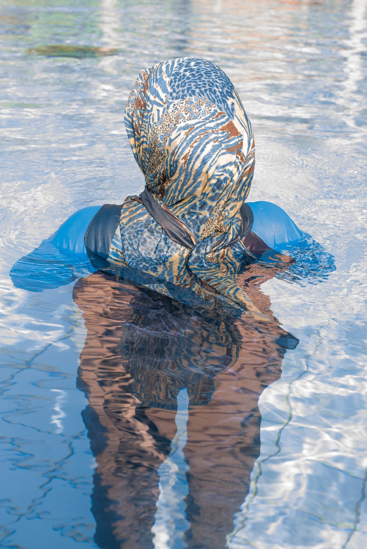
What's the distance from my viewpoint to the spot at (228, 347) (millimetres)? 1374 mm.
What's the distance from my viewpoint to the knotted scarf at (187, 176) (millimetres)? 1339 mm.
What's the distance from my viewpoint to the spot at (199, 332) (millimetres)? 1414 mm.
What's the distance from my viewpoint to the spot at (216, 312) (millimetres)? 1433 mm.
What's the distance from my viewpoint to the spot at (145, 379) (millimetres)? 1324 mm.
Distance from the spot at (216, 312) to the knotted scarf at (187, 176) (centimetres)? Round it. 26 cm.
